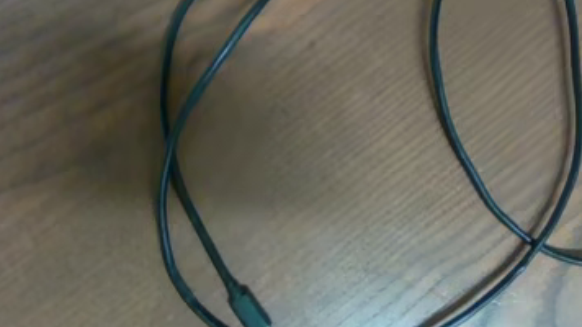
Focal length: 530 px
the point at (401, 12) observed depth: 11.5 inches
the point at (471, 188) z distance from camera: 10.7 inches
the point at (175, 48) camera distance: 11.4 inches
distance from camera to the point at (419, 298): 10.3 inches
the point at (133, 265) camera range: 10.6 inches
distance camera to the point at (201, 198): 10.8 inches
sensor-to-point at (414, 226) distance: 10.6 inches
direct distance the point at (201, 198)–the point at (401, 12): 5.7 inches
